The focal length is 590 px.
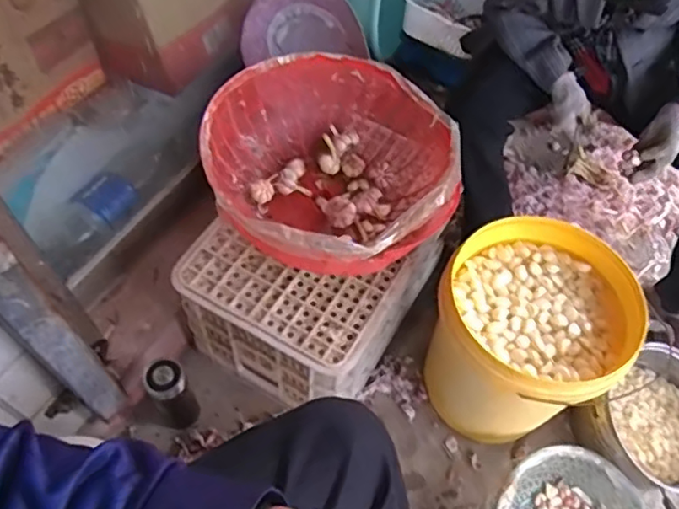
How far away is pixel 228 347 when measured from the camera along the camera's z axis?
1.252 meters

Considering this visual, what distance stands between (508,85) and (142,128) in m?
0.858

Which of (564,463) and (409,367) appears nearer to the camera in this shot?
(564,463)

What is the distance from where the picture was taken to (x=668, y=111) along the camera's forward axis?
4.094 ft

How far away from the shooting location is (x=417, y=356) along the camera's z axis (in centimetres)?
138.8

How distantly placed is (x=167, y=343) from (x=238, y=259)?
305 millimetres

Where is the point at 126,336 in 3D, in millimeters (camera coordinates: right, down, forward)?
(-448, 175, 1265)

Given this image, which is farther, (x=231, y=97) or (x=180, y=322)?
(x=180, y=322)

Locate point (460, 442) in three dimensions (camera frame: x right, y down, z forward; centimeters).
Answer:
(26.5, 41.1, 126.6)

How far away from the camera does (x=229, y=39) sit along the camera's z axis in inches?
59.12

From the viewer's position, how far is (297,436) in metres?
0.658

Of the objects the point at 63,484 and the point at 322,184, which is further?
the point at 322,184

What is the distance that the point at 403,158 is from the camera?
130.4 cm

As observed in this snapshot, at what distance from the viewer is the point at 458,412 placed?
1.234 meters

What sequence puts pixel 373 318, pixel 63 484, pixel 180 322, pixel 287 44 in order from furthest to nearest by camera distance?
pixel 287 44
pixel 180 322
pixel 373 318
pixel 63 484

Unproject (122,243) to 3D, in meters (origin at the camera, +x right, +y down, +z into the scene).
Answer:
(-0.477, -0.024, 1.326)

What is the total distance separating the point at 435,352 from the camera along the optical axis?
122.7 centimetres

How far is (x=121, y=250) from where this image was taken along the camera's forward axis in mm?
1338

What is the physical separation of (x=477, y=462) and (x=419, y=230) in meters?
0.561

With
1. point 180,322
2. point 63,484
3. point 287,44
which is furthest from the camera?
point 287,44

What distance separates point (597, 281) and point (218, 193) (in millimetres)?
719

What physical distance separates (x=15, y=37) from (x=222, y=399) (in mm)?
875

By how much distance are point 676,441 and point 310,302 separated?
88.1cm
